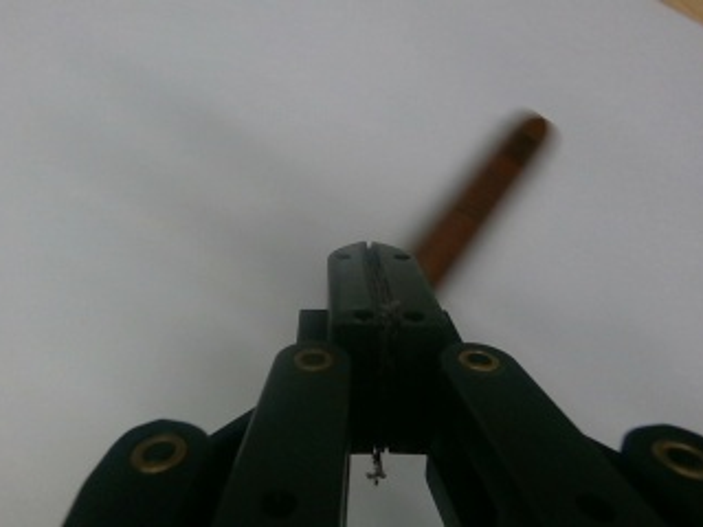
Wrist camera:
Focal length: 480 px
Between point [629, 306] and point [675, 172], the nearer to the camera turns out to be point [629, 306].
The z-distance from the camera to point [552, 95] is 8 inches.
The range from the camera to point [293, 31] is 8 inches.
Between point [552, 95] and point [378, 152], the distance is 3 inches.
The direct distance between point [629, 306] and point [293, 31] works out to 7 inches.
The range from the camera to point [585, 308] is 7 inches.
